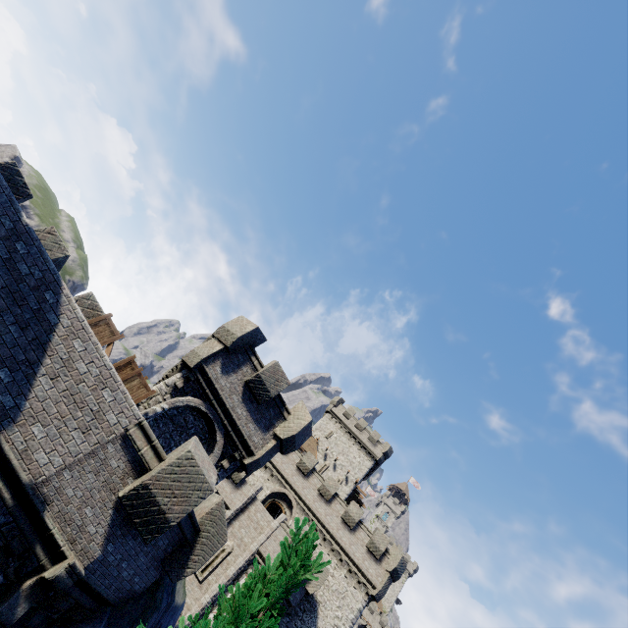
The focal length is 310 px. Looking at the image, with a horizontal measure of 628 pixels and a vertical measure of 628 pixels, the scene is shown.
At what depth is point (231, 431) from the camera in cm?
1382

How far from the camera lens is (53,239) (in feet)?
40.5

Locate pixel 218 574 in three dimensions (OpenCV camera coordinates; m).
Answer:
(-6.50, 17.71, 21.34)

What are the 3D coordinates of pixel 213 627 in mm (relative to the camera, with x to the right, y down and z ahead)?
(-1435, 4473, 4480)

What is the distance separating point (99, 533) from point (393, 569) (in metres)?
27.6

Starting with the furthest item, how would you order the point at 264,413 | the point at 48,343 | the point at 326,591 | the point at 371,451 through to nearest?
the point at 371,451 → the point at 326,591 → the point at 264,413 → the point at 48,343

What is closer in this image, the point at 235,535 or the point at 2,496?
the point at 2,496

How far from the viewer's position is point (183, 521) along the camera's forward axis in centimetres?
905

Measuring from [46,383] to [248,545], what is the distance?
845 inches

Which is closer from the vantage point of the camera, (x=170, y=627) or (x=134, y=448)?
(x=170, y=627)

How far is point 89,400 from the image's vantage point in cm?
805

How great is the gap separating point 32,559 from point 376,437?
45.3m

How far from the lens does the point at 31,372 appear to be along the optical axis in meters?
7.61

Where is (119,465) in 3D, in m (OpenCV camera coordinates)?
(-4.98, 3.88, 8.03)

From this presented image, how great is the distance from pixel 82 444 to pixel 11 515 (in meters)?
1.72

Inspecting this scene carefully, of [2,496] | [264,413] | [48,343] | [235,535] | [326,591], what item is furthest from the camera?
[326,591]

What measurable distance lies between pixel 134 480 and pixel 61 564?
1951 millimetres

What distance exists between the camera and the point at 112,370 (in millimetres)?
8516

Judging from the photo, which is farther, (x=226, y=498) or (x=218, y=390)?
(x=226, y=498)

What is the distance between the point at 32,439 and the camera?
23.9ft

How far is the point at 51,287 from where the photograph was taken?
8312 mm

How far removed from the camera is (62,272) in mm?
74562

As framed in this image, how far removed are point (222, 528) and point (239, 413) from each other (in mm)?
4597
